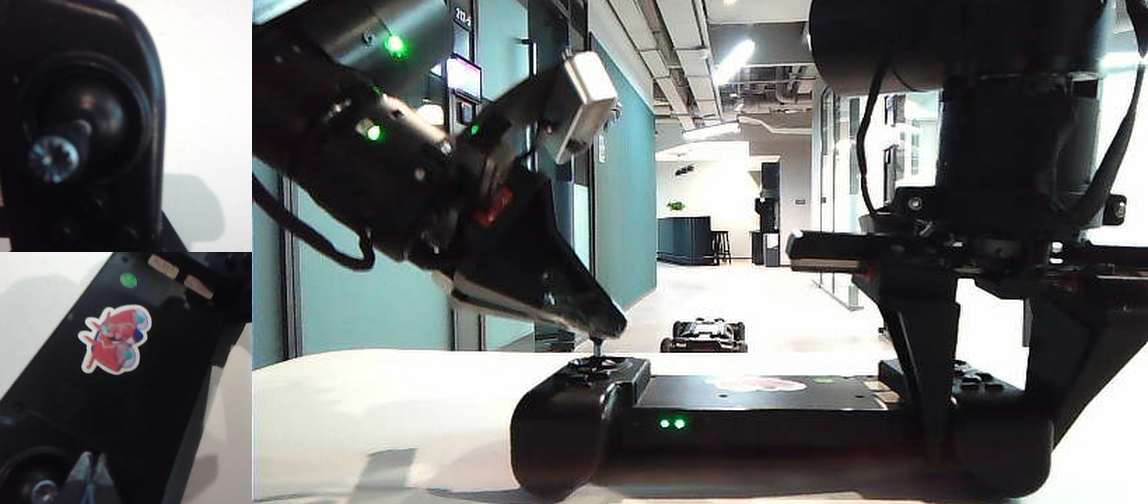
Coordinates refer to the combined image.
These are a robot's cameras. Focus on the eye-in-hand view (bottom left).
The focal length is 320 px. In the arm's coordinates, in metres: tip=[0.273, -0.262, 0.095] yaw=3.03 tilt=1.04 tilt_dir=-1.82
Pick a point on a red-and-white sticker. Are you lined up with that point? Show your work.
Red-and-white sticker: pixel (115, 338)
Where the gripper would land if lowered straight down: (70, 488)
Gap right in the picture ≈ 0.013 m
Gap up in the picture ≈ 0.068 m
Picture right, in the arm's axes = (cos(yaw), sin(yaw)) = (cos(3.03), sin(3.03)) = (-0.994, 0.111)
Picture up, in the arm's axes = (-sin(yaw), cos(yaw)) = (-0.111, -0.994)
Move = gap right * picture right + gap up * picture up = 0.013 * (-0.994, 0.111) + 0.068 * (-0.111, -0.994) = (-0.020, -0.066) m
Target = tip + move = (0.273, -0.262) + (-0.020, -0.066) = (0.253, -0.328) m
Distance to move = sqrt((-0.020)^2 + (-0.066)^2) = 0.069 m
Lined up (within 0.02 m)? 0.069 >= 0.02, so no
